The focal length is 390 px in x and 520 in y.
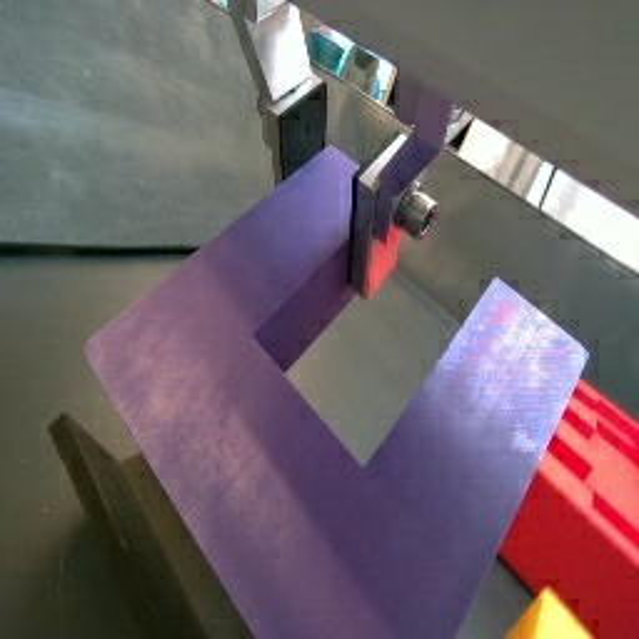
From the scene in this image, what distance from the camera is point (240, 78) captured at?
1.391 ft

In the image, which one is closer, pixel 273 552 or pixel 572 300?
pixel 273 552

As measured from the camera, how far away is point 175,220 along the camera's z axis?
0.329 meters

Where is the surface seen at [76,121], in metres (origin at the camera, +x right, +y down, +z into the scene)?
(-0.171, -0.107, 0.279)

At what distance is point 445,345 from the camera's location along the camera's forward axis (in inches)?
18.20

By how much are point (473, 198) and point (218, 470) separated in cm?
50.6

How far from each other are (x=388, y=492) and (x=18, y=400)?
0.558ft

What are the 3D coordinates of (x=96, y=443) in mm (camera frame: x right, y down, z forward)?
(-84, 36, 150)

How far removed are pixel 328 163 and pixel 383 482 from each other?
0.120m

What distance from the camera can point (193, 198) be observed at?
347mm

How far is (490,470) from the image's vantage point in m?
0.124

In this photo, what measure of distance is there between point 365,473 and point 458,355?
4.9 cm

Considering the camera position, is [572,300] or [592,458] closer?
[592,458]

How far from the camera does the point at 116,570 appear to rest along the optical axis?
11.1 centimetres

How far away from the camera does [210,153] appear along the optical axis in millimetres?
373

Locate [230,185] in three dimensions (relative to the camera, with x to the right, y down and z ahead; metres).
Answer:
(-0.081, -0.099, 0.385)

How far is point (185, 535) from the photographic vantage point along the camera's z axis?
0.528ft

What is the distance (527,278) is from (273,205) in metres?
0.433

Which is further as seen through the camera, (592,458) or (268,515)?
(592,458)

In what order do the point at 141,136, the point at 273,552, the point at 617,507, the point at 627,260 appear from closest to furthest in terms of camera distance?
the point at 273,552, the point at 617,507, the point at 141,136, the point at 627,260

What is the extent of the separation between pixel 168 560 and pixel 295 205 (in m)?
0.123

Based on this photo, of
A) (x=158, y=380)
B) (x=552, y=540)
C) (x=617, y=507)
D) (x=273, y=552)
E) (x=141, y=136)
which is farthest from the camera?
(x=141, y=136)

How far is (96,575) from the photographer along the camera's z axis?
0.471 ft
